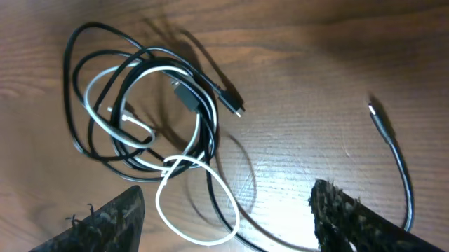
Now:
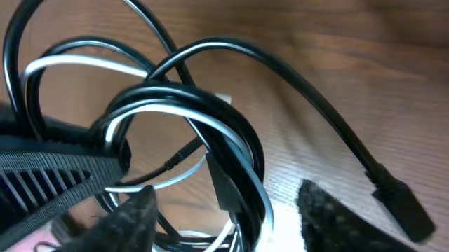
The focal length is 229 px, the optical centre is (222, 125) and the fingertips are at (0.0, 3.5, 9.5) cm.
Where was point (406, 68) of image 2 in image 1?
[287, 48]
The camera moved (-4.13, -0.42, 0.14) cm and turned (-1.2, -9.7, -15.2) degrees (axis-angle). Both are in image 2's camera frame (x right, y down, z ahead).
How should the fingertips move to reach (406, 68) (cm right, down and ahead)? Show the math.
Same point in image 1: (287, 48)
Lens distortion: small
With the camera's turn undone = (287, 48) rotated by (1.2, 9.7, 15.2) degrees = (352, 64)
Parallax in x = 352 − 406 = -54 px
Pixels from centre = 352 − 222 = 130 px
Depth = (focal length × move right − pixels from centre × move ahead) / parallax = (229 × (-4.13) − 130 × 0.14) / (-54) = (-945.77 − 18.2) / (-54) = -963.97 / (-54) = 17.9 cm
Right of the camera ≈ 14.6 cm
Down from the camera ≈ -4.5 cm
From the fingertips = (right, down, depth) − fingertips = (14.6, -4.5, 17.9) − (0.0, 3.5, 9.5) = (14.6, -8.0, 8.4) cm
Between the fingers? no
